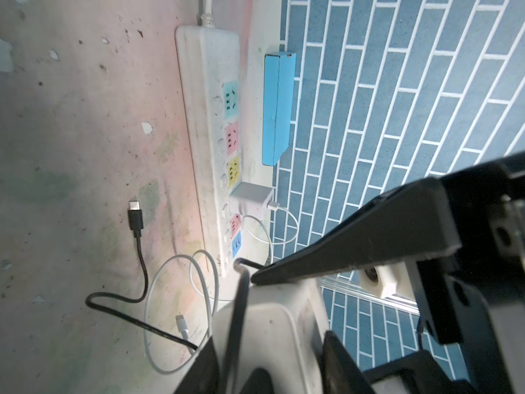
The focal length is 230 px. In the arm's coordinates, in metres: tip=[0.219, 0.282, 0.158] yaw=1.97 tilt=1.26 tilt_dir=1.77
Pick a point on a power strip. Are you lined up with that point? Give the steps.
Power strip: at (207, 47)
Going straight down, the gripper lands at: (26, 250)
Offset right in the image ≈ 0.176 m
Offset up in the image ≈ 0.082 m
Image right, in the arm's axes = (cos(yaw), sin(yaw)) = (cos(1.97), sin(1.97)) = (-0.389, 0.921)
Image up, in the arm's axes = (-sin(yaw), cos(yaw)) = (-0.921, -0.389)
Move = offset right × image right + offset up × image up = 0.176 × (-0.389, 0.921) + 0.082 × (-0.921, -0.389) = (-0.144, 0.130) m
Target = tip + move = (0.219, 0.282) + (-0.144, 0.130) = (0.075, 0.412) m
Distance to move = √((-0.144)² + 0.130²) = 0.194 m
Lined up (within 0.02 m)? 0.194 ≥ 0.02, so no
